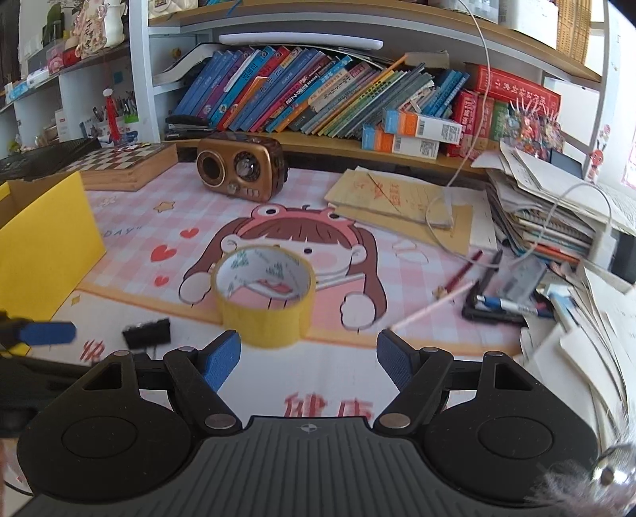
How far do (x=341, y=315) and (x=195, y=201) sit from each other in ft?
0.95

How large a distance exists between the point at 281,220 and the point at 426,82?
15.25 inches

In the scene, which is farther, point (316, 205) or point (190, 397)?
point (316, 205)

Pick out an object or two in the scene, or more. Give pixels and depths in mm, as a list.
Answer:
- yellow tape roll (264, 298): 272 mm

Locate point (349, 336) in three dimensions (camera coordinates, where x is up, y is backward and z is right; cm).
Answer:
(-6.0, -24.2, 3.5)

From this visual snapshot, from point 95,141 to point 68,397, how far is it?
0.82 m

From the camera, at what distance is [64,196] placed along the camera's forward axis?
234 millimetres

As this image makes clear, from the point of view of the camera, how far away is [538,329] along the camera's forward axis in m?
0.22

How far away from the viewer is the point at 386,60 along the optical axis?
46.2cm

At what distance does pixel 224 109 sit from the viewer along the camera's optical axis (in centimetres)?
55.7

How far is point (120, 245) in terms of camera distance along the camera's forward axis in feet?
1.09

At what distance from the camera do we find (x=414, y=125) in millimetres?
451

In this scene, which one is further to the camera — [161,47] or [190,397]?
[161,47]

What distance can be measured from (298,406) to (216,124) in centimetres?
59.2

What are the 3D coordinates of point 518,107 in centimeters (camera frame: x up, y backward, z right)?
(29.2, -39.0, 39.2)

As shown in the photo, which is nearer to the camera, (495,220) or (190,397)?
(190,397)

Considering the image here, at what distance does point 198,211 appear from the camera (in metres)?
0.40

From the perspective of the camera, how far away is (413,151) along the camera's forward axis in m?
0.49
